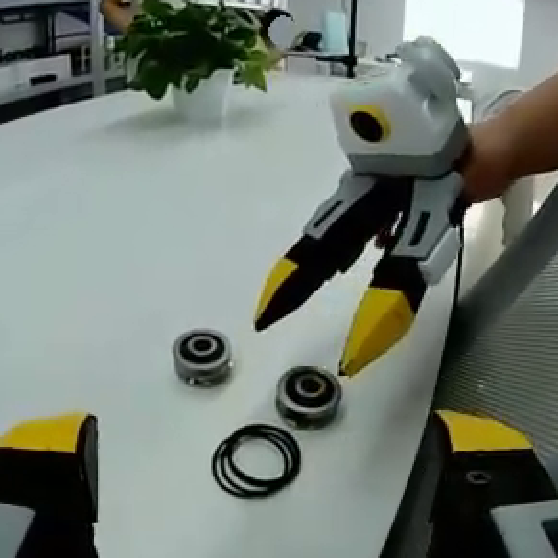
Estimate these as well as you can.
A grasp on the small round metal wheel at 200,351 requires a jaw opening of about 3.9cm.
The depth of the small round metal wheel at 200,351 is 27.3cm.
